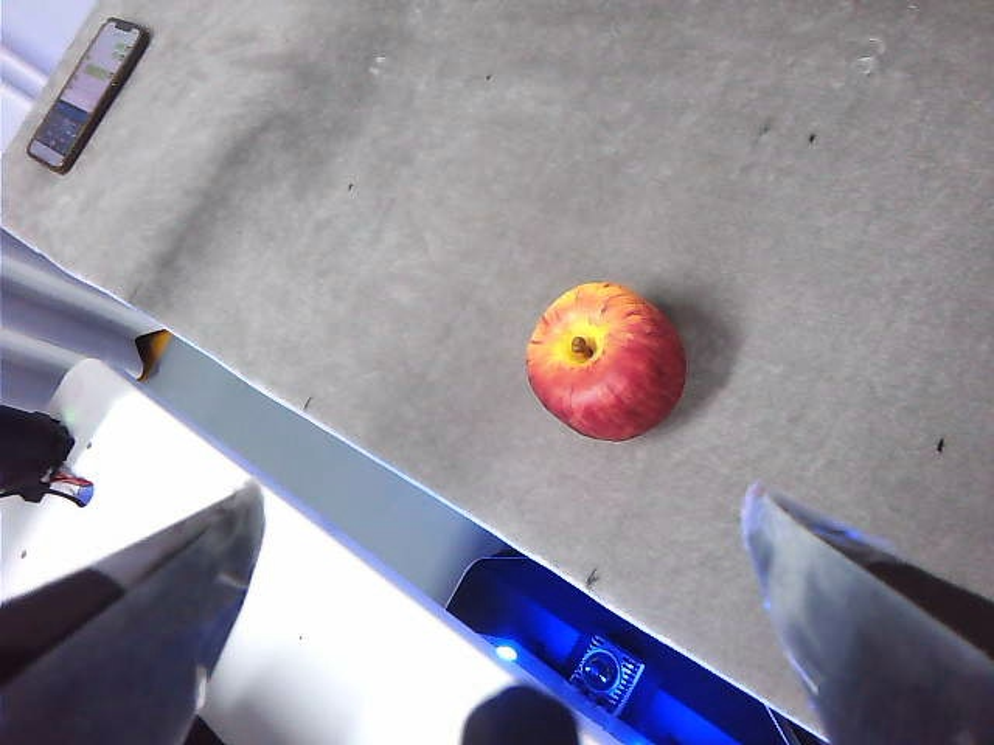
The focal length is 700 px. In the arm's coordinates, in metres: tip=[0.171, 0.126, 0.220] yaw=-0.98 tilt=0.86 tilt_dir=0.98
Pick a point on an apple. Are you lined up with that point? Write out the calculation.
Apple: at (606, 360)
Going straight down, the gripper lands at: (694, 604)
Gap right in the picture ≈ -0.016 m
Gap up in the picture ≈ 0.094 m
Picture right, in the arm's axes = (cos(yaw), sin(yaw)) = (cos(-0.98), sin(-0.98)) = (0.557, -0.830)
Picture up, in the arm's axes = (-sin(yaw), cos(yaw)) = (0.830, 0.557)
Move = gap right × picture right + gap up × picture up = -0.016 × (0.557, -0.830) + 0.094 × (0.830, 0.557) = (0.069, 0.066) m
Goal = tip + move = (0.171, 0.126) + (0.069, 0.066) = (0.240, 0.192) m
Distance to move = √(0.069² + 0.066²) = 0.095 m
Lined up (within 0.02 m)? 0.095 ≥ 0.02, so no
